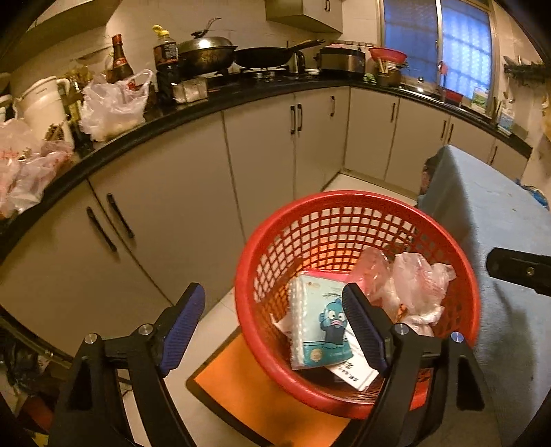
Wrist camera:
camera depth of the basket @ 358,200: 0.212 m.
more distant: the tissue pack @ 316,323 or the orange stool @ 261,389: The orange stool.
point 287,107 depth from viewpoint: 0.738 m.
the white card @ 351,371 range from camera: 0.146 m.
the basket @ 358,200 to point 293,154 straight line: 0.778 m.
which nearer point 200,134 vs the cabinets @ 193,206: Point 200,134.
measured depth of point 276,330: 0.180 m.
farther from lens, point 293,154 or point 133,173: Point 293,154.
